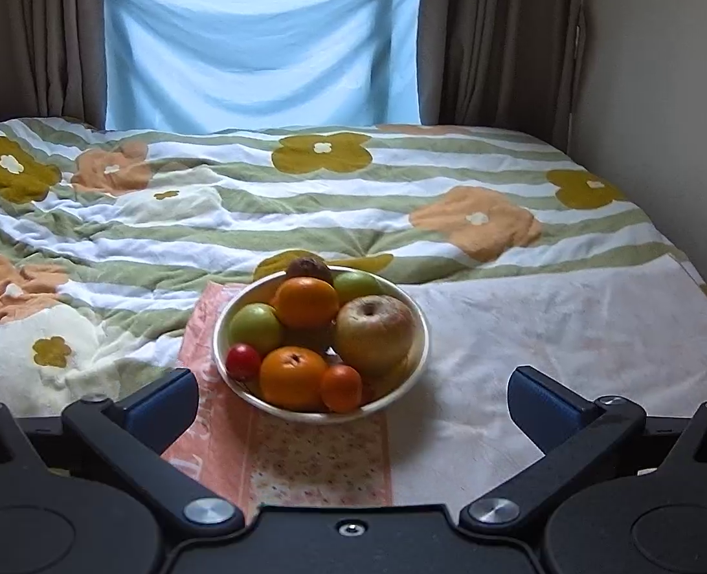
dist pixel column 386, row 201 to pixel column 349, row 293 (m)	0.67
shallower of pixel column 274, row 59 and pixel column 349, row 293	pixel column 349, row 293
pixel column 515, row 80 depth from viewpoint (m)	1.55
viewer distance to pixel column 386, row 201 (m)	1.11
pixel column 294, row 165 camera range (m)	1.22
